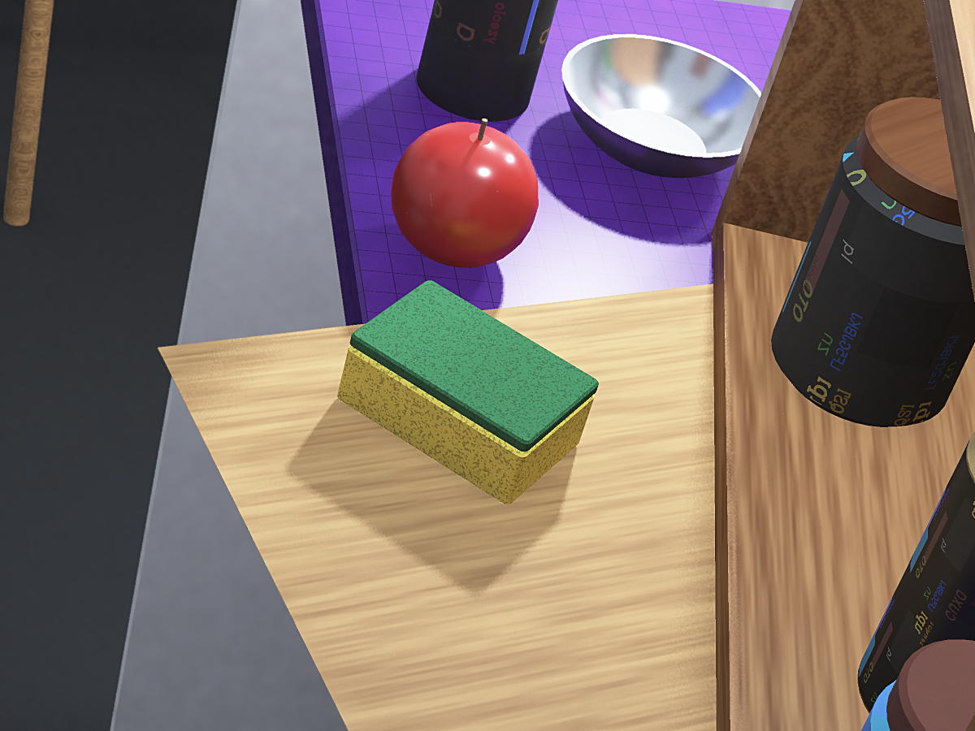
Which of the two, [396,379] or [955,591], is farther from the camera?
[396,379]

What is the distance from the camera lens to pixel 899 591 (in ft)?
2.53

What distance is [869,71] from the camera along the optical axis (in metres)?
0.97

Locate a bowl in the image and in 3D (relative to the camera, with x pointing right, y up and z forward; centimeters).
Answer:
[659, 104], at (9.0, 13.7, 111.8)

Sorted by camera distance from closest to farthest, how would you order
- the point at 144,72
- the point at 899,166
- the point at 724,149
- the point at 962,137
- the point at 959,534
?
the point at 962,137 < the point at 959,534 < the point at 899,166 < the point at 724,149 < the point at 144,72

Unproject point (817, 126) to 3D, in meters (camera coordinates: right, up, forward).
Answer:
(0.153, 0.111, 0.987)

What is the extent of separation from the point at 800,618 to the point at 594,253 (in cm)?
25.1

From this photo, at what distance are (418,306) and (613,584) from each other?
14.4 cm

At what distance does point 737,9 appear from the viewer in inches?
48.58

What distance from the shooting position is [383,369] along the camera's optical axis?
863 millimetres

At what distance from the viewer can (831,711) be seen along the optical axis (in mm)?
787

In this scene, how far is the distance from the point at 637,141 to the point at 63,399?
4.042 feet

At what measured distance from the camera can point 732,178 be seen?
102.4 cm

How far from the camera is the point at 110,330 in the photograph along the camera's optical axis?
7.379 ft

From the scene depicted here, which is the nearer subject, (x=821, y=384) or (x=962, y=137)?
(x=962, y=137)

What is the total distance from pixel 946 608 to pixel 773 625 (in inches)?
3.65

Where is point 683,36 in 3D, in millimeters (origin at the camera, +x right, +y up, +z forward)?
(110, 184, 1194)

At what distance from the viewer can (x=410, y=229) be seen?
952 millimetres
